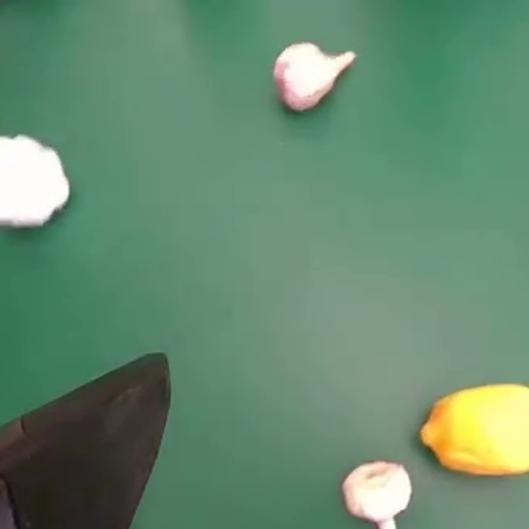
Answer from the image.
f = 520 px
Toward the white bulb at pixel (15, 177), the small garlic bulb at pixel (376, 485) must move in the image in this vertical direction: up.
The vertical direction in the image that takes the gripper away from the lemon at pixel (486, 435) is up.
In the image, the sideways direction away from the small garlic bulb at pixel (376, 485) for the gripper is left.
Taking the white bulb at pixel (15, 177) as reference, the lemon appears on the right side in the photo.
